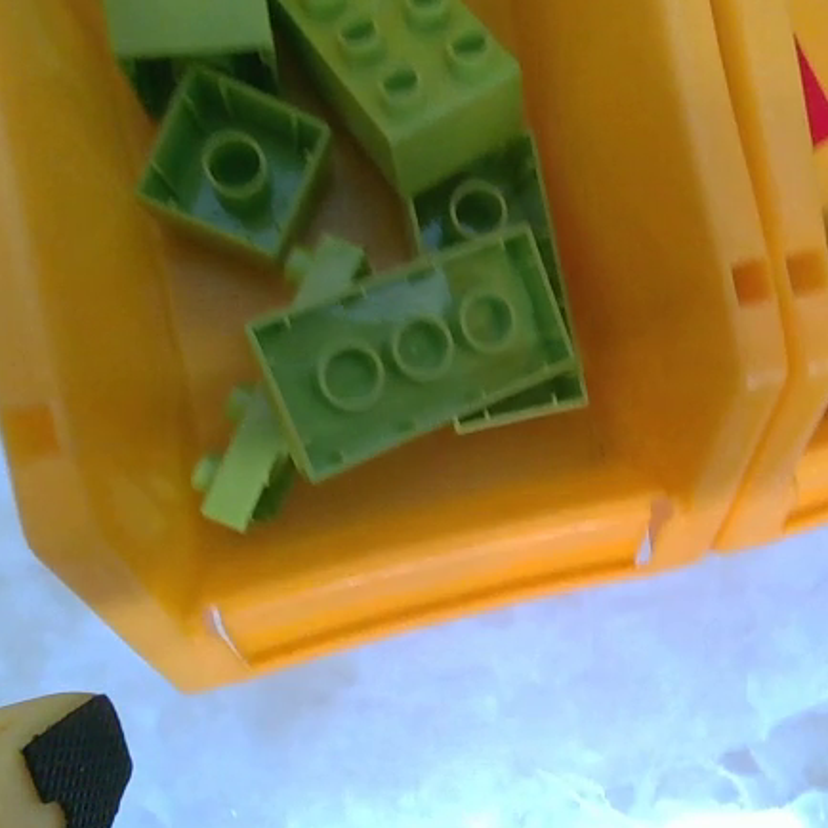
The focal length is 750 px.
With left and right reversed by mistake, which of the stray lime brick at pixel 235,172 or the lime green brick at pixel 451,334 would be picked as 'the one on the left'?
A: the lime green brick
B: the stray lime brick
A
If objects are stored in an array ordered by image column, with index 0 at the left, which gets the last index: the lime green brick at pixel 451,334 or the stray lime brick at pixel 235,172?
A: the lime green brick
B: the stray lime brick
A
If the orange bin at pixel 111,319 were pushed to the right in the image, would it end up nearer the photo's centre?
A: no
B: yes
B
